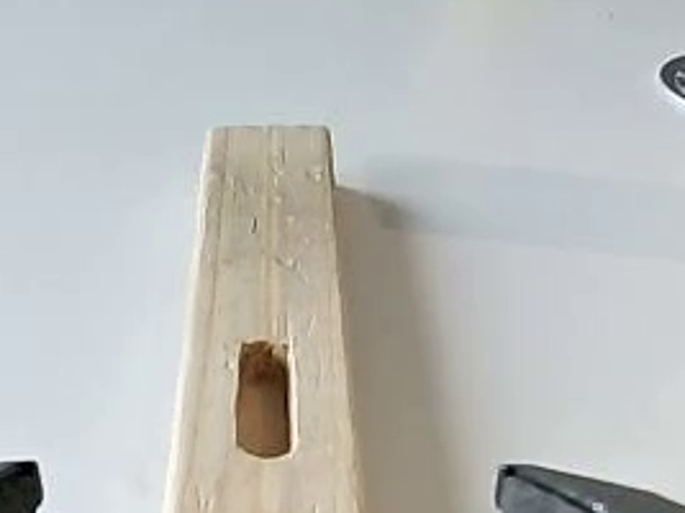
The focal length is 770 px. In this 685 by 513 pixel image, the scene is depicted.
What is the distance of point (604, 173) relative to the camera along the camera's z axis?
0.27m

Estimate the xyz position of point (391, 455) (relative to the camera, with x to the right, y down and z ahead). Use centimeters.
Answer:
(1.1, 4.2, 16.2)

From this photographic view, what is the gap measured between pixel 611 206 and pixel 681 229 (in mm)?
20

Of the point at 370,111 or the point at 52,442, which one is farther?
the point at 370,111

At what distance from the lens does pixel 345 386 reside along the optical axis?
6.04 inches

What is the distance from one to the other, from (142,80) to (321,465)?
20.3 cm

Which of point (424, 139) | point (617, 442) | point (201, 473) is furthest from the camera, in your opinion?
point (424, 139)

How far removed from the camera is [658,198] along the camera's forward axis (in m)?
0.26

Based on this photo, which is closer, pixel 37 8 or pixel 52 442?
pixel 52 442

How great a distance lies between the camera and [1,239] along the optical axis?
21.1 cm

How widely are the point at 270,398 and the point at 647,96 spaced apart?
22.0 centimetres

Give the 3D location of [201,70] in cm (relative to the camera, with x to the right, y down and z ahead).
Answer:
(-5.3, -6.7, 30.8)

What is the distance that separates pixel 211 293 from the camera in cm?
17.2

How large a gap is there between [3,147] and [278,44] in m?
0.12

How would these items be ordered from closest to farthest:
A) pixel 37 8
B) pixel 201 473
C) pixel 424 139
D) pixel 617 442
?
pixel 201 473, pixel 617 442, pixel 424 139, pixel 37 8

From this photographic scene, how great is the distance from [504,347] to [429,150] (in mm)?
97

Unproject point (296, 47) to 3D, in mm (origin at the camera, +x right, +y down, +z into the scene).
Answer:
(-19, -79, 332)

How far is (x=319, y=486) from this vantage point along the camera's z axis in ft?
0.43

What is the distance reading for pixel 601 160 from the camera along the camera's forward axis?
27.4 cm

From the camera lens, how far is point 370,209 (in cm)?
24.0

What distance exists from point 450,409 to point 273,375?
4.4 centimetres

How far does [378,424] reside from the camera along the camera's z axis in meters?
0.17

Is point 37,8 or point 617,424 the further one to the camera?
point 37,8
